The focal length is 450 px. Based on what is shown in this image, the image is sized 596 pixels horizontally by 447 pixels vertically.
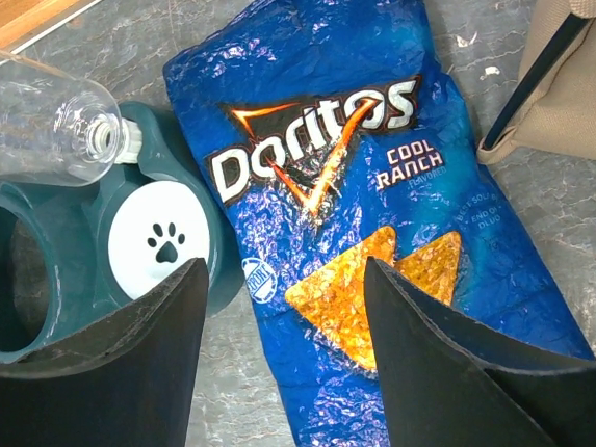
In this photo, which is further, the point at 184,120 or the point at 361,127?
the point at 184,120

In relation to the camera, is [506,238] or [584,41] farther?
[506,238]

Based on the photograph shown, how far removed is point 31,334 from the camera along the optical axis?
401mm

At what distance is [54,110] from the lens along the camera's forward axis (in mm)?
251

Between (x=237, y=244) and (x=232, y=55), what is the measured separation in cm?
12.8

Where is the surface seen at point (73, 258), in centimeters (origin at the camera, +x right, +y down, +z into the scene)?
(-16.2, 2.5, 31.9)

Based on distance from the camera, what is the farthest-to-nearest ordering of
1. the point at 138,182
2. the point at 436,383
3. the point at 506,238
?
the point at 138,182, the point at 506,238, the point at 436,383

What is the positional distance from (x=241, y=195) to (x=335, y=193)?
0.059 m

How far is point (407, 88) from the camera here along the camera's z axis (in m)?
0.240

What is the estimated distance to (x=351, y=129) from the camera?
235 millimetres

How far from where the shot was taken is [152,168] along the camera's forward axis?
0.309 meters

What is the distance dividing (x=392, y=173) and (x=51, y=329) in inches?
10.18

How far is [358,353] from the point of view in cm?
24.3

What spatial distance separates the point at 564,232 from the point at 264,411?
219 mm

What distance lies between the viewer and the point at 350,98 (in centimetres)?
24.2

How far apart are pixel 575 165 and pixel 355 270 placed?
0.131m

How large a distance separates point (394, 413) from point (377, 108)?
169 mm

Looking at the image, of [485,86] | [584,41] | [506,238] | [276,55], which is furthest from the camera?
[276,55]

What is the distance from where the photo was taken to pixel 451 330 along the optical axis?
8.7 centimetres

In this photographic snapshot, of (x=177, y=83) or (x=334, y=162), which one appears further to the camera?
(x=177, y=83)

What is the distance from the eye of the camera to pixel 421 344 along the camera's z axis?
0.085 m

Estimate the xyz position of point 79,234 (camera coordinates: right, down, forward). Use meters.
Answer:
(-0.161, 0.008, 0.327)

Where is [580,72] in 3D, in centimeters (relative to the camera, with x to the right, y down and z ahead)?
(10.8, -5.8, 17.0)
